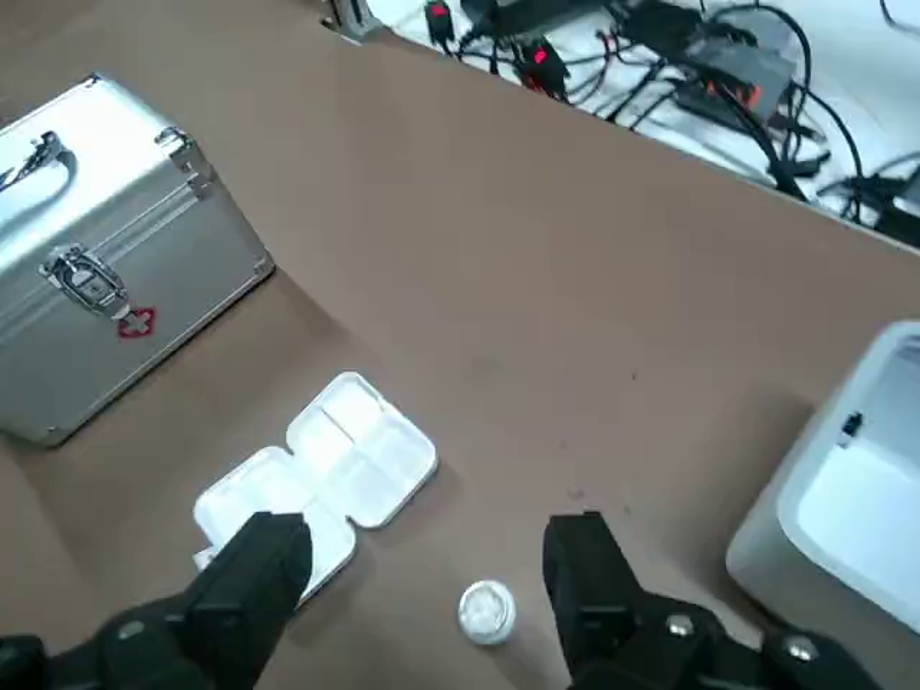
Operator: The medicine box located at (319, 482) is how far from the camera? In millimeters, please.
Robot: Its depth is about 401 mm.
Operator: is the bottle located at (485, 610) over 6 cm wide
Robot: Nope.
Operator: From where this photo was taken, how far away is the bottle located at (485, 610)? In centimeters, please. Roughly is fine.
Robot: 31 cm from the camera.
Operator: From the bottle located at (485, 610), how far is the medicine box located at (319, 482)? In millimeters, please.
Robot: I'd say 155 mm.
